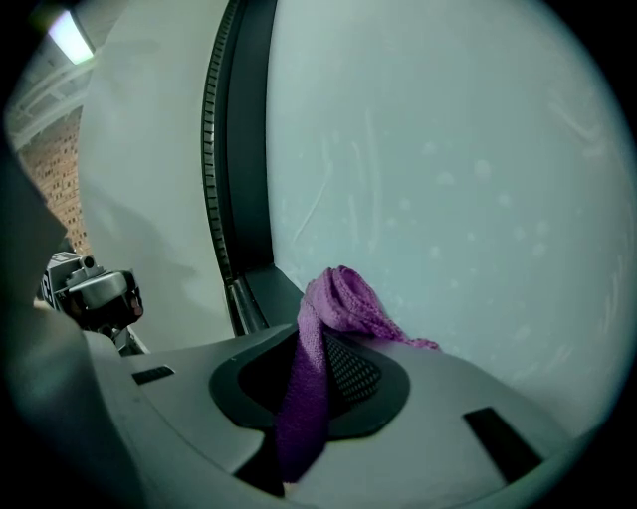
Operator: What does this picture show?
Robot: A fisheye view from a gripper shows a piece of fabric draped over a dark part of the gripper, in front of a pale, smudged surface with a dark vertical strip beside it.
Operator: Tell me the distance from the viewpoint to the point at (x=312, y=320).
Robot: Around 104 mm
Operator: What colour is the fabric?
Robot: Purple
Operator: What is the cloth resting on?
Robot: The cloth is draped over the dark, textured part of the gripper.
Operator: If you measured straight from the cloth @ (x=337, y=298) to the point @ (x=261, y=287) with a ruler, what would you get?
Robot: Around 126 mm
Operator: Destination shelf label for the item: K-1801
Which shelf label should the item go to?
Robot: K-1801
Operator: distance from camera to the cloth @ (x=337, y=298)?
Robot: Around 108 mm
